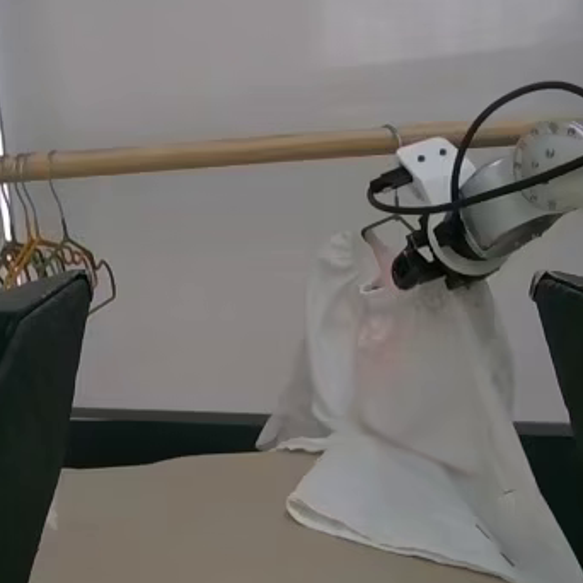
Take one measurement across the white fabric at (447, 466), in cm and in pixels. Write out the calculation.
Real size ≈ 19.1 cm
Edges: (415, 555), (499, 328)
Apparent size = √((499 - 415)² + (555 - 328)²) = 242 px
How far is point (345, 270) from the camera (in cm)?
67.7
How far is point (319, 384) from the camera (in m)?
0.684
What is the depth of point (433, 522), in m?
0.547
